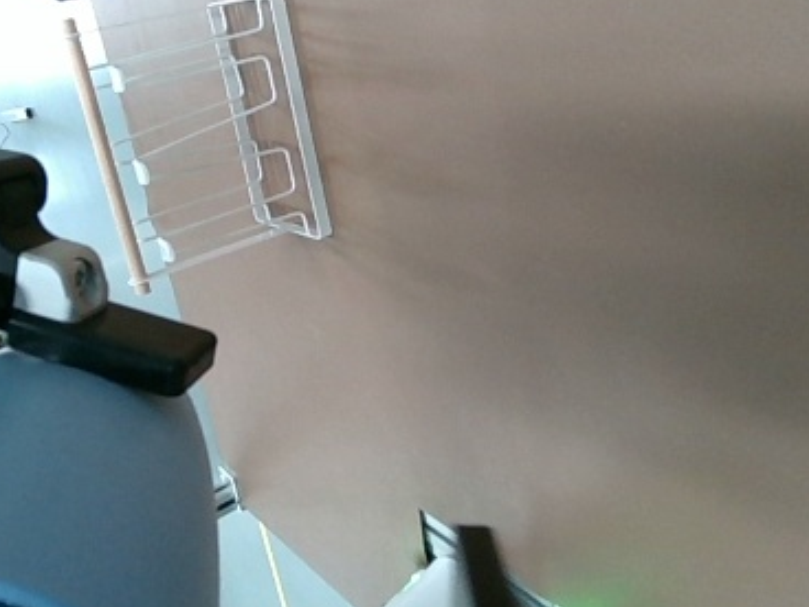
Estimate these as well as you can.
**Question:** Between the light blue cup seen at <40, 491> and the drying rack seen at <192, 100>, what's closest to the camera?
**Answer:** the light blue cup

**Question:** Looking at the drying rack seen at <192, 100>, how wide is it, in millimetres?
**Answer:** 190 millimetres

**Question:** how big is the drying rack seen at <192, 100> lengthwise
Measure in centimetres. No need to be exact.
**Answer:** 28 centimetres

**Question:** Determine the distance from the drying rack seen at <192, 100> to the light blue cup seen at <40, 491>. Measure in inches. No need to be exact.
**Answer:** 35 inches

